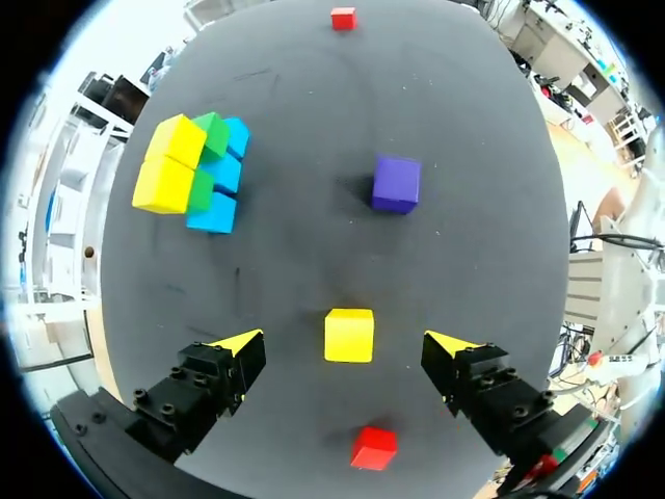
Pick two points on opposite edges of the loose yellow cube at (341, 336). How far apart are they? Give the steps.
Actual size ≈ 3.0 cm
Opposite edges: (324, 336), (373, 336)
Apparent size = 373 − 324 = 49 px
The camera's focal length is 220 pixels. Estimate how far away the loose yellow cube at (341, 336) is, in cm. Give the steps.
Distance from the camera = focal length × actual size ÷ apparent size = 220 × 3.0 ÷ 49 = 13.5 cm
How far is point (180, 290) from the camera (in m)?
0.176
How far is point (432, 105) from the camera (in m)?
0.163
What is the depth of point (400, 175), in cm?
13.2
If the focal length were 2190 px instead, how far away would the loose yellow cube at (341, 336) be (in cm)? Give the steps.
Distance from the camera = focal length × actual size ÷ apparent size = 2190 × 3.0 ÷ 49 = 134.1 cm
